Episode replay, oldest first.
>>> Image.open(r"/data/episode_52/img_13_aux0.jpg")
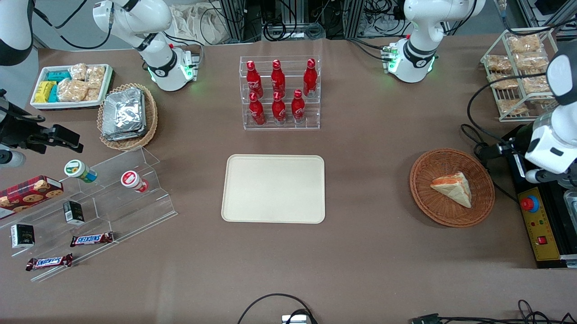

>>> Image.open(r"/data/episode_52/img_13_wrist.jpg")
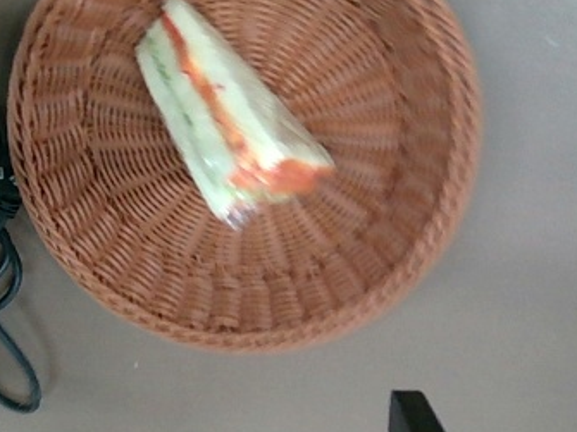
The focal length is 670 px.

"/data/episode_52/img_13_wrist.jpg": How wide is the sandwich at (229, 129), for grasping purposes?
6.4 centimetres

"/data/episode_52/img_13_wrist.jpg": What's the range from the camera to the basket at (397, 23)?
41.1 centimetres

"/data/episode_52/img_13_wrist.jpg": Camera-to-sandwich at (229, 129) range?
35.4 centimetres

